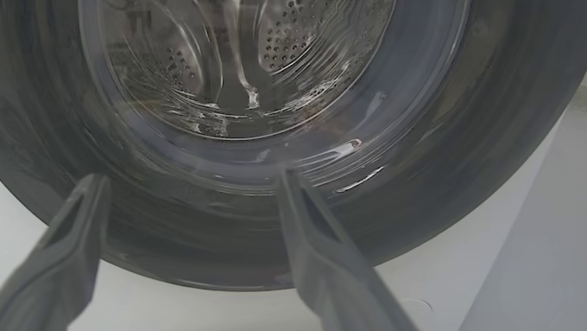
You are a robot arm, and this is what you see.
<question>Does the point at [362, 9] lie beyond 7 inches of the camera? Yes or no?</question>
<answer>Yes.</answer>
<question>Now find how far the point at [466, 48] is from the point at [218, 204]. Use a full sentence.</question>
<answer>Taking depth into account, the point at [218, 204] and the point at [466, 48] are 9.6 inches apart.</answer>
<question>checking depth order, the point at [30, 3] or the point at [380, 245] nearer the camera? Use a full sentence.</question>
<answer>Comparing the point at [30, 3] with the point at [380, 245], the nearer to the camera is the point at [30, 3].</answer>
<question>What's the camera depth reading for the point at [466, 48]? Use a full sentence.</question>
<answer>The image puts the point at [466, 48] at a depth of 14.4 inches.</answer>
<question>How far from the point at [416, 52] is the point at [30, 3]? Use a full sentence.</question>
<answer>The Euclidean distance from the point at [30, 3] to the point at [416, 52] measures 12.5 inches.</answer>
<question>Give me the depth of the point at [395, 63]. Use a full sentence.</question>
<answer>The distance from the camera to the point at [395, 63] comes out to 16.2 inches.</answer>
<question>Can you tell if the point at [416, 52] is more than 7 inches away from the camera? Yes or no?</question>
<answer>Yes.</answer>
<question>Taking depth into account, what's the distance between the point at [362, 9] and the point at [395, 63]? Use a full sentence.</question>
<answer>The real-world distance between the point at [362, 9] and the point at [395, 63] is approximately 2.4 inches.</answer>
